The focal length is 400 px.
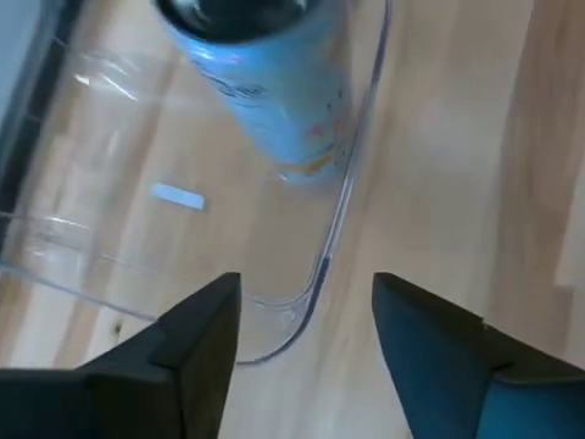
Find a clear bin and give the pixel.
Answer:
(341, 209)

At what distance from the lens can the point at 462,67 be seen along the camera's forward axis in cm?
25.0

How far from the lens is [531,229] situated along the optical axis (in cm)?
22.9

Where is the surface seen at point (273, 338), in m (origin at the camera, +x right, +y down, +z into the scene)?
(-0.012, 0.074, 0.244)

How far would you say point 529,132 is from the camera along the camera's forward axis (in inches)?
9.35

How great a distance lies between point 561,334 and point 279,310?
0.157 m

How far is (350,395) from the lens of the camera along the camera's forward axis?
9.11 inches

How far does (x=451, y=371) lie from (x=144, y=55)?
29.8 cm

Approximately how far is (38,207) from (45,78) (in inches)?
3.87

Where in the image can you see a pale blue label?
[263,84]

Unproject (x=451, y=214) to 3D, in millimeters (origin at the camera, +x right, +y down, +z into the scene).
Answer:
(94, -3, 238)

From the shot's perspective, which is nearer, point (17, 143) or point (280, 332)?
point (280, 332)

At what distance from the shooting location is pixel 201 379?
2.68 inches

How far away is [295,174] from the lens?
24.4 cm

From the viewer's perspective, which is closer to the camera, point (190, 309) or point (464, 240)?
point (190, 309)

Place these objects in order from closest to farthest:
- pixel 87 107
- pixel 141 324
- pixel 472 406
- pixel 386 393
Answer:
pixel 472 406 < pixel 386 393 < pixel 141 324 < pixel 87 107

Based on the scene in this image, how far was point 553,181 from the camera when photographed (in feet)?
0.759

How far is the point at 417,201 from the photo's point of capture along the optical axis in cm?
24.2

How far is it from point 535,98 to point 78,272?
0.317 meters
